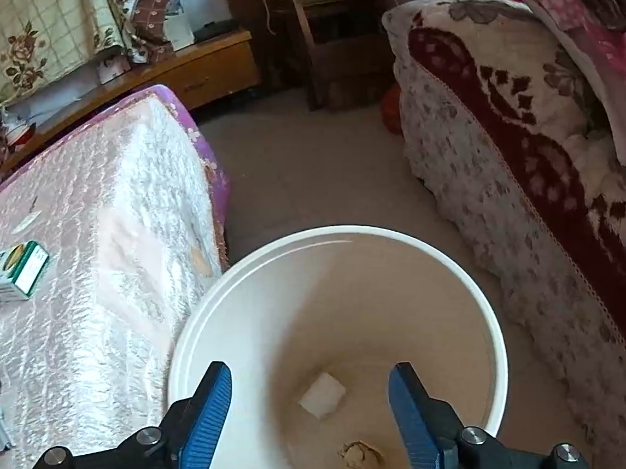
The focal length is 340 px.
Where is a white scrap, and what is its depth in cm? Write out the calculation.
Position in the image: (322, 396)
Endpoints: (309, 386), (337, 407)
Span in pixels = sqrt((337 - 309)**2 + (407 - 386)**2) = 35 px
Physical span ~ 4.8 cm
Depth = focal length * physical span / span in pixels = 340 * 4.8 / 35 = 46.6 cm
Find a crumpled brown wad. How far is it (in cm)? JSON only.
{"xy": [361, 457], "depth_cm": 37.8}
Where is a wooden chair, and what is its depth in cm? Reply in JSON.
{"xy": [319, 6], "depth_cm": 95.2}
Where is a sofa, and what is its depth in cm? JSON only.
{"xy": [548, 203], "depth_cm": 31.7}
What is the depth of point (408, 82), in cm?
62.4
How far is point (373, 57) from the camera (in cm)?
107.5
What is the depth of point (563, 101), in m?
0.281
